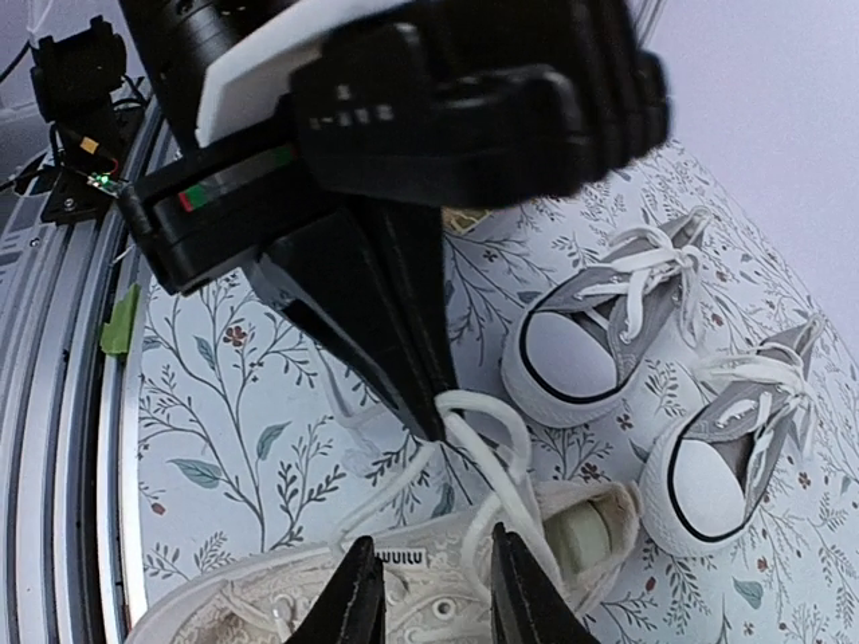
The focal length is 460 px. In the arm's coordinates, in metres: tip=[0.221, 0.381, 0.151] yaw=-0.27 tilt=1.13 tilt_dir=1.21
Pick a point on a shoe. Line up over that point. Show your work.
Shoe: pixel (573, 352)
Going straight down, the gripper lands at: (401, 585)
Gap right in the image: about 0.103 m
Gap up in the image: about 0.131 m
Image right, in the arm's axes = (cos(yaw), sin(yaw)) = (cos(-0.27), sin(-0.27)) = (0.964, -0.267)
Image up, in the arm's axes = (-sin(yaw), cos(yaw)) = (0.267, 0.964)
Move = gap right * image right + gap up * image up = 0.103 * (0.964, -0.267) + 0.131 * (0.267, 0.964) = (0.134, 0.099) m
Goal = tip + move = (0.221, 0.381) + (0.134, 0.099) = (0.355, 0.480) m
Distance to move = sqrt(0.134^2 + 0.099^2) = 0.167 m
Lined up already (within 0.02 m)? 0.167 >= 0.02, so no
